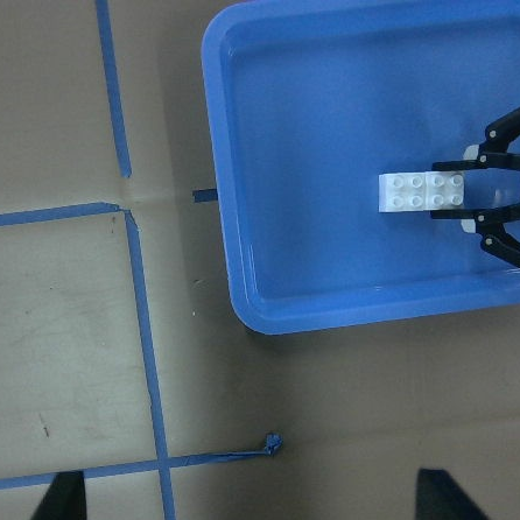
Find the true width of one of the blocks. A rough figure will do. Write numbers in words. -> Three centimetres.
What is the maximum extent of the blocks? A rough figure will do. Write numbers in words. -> Seven centimetres.
